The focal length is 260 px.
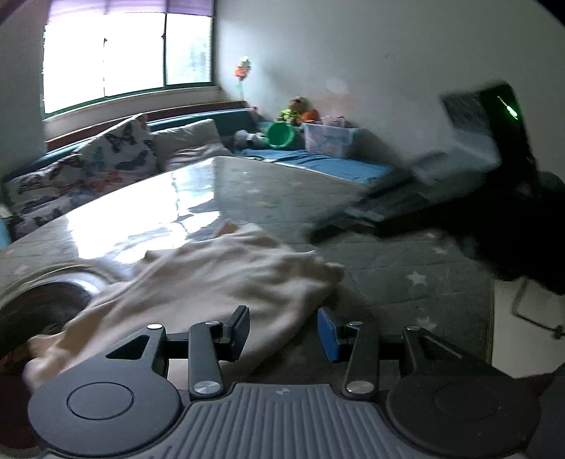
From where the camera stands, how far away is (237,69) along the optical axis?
83.46 inches

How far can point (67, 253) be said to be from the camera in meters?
0.29

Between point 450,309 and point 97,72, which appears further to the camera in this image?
point 97,72

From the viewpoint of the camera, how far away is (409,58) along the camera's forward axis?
55.27 inches

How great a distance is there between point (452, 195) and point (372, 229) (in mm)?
61

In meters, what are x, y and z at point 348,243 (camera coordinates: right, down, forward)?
(0.079, -0.007, 0.320)

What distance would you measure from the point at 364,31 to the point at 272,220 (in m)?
2.13

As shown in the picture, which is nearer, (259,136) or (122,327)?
(122,327)

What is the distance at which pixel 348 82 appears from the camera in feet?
5.95

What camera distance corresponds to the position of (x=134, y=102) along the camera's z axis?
6.574 feet

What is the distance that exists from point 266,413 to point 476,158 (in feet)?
0.68

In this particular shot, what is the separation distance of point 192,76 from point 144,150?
5.310ft

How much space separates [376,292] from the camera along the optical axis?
241 mm

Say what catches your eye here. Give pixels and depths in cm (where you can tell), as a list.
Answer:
- grey quilted table (388, 275): 26.3 cm
- green bowl (281, 136): 213.4 cm
- cream garment (230, 275): 22.8 cm
- clear storage box (328, 138)

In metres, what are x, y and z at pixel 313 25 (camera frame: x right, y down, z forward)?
(0.260, -1.982, 1.691)

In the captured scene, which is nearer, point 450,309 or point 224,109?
point 450,309

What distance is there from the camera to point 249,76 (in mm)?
2388

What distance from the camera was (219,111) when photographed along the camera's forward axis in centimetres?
222.0
